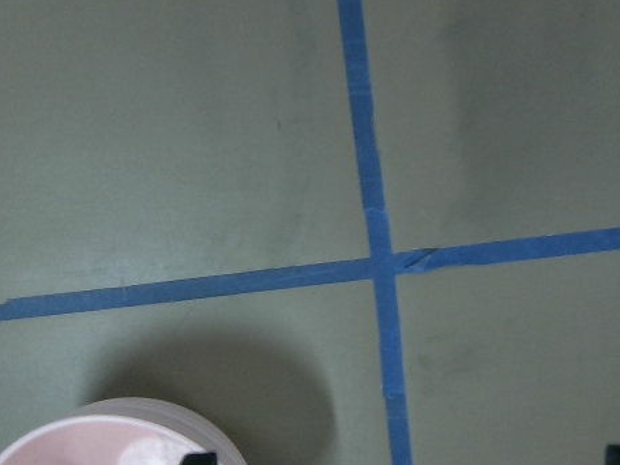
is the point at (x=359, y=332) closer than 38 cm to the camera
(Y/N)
Y

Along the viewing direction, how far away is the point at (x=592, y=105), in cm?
The point at (x=592, y=105) sits about 25.8 cm away.

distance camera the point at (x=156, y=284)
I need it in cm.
The point at (x=156, y=284) sits about 29.4 cm away.

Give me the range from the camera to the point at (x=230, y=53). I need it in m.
I'd estimate 0.269 m.

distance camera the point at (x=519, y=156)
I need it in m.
Estimated at 0.265 m.

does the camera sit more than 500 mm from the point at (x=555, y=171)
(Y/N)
N

